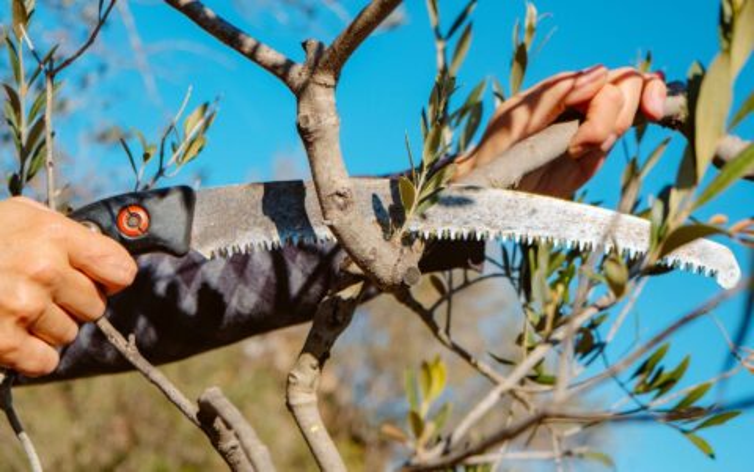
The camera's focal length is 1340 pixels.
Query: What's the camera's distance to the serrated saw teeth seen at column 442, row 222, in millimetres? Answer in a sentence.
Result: Relative to the camera, the serrated saw teeth seen at column 442, row 222 sits at a depth of 785 millimetres.
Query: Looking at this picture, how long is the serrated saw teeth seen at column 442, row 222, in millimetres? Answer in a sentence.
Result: The object referred to as the serrated saw teeth seen at column 442, row 222 is roughly 320 millimetres long.
